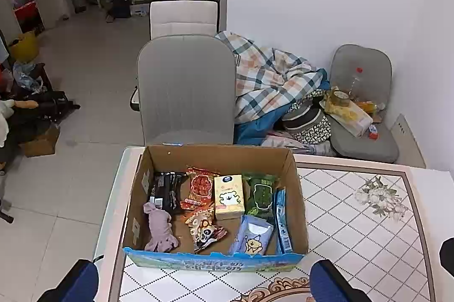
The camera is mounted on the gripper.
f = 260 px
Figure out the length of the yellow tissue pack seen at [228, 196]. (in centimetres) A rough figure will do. 9
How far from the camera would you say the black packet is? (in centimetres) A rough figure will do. 58
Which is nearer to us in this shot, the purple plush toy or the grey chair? purple plush toy
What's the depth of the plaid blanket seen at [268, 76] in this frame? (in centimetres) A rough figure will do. 109
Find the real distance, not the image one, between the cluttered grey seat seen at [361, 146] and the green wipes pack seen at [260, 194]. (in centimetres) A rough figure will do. 84
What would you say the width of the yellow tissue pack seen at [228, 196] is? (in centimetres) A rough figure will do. 6
